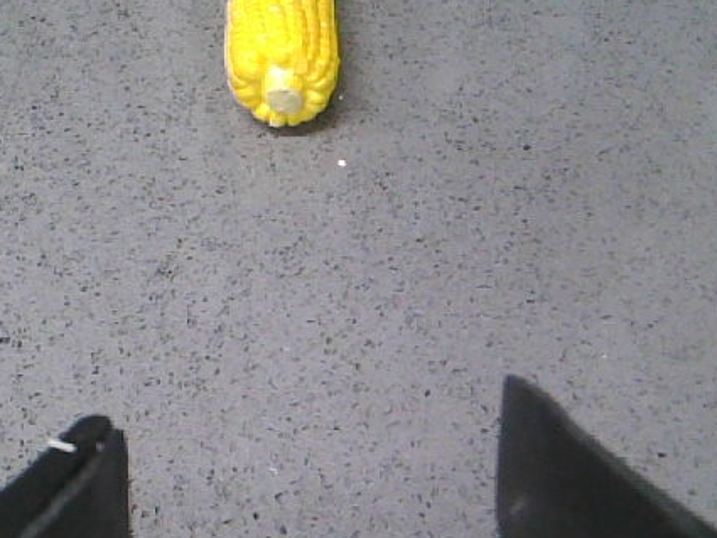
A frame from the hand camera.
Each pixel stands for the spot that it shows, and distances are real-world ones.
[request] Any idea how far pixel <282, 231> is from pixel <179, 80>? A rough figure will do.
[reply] Roughly 10 centimetres
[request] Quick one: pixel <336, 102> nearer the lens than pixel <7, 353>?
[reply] No
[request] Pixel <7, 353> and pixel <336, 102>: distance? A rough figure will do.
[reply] Roughly 18 centimetres
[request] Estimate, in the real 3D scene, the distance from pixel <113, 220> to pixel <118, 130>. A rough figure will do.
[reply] Roughly 5 centimetres
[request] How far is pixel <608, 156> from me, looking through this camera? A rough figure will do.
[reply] Roughly 37 centimetres
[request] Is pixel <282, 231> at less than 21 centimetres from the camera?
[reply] No
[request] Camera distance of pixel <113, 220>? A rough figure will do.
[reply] Roughly 34 centimetres
